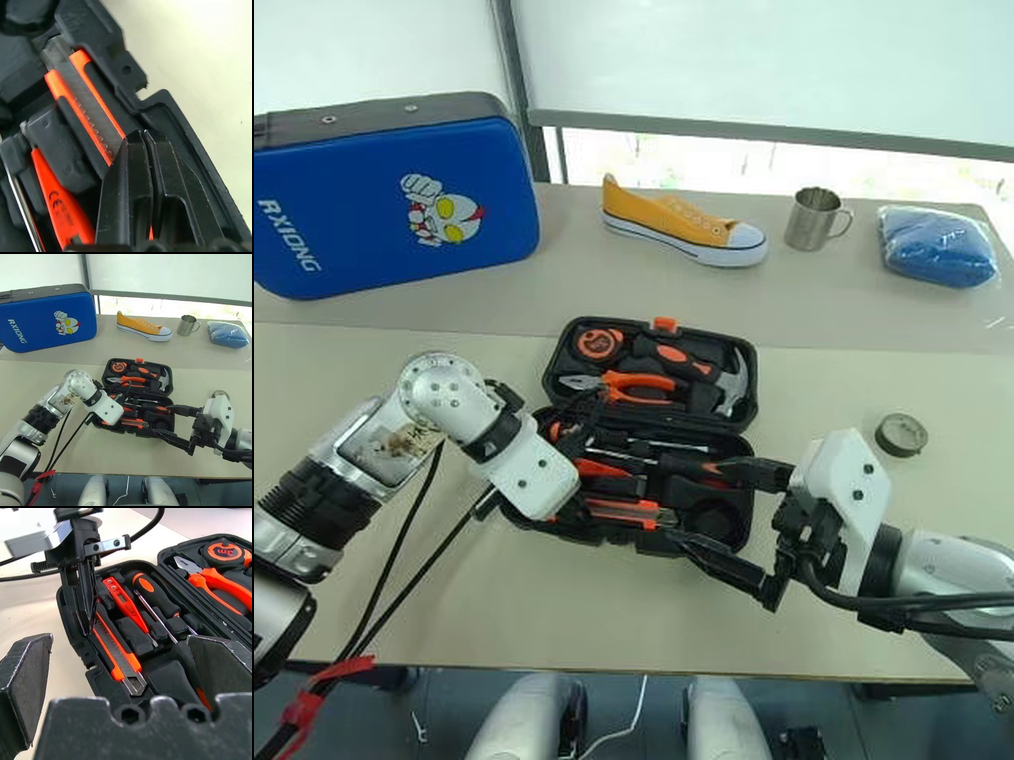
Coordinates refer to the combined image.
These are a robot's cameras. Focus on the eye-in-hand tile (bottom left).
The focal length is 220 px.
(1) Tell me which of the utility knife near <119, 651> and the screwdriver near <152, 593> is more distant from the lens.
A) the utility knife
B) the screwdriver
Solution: B
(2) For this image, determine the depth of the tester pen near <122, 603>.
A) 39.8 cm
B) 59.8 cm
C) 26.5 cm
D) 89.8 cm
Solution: C
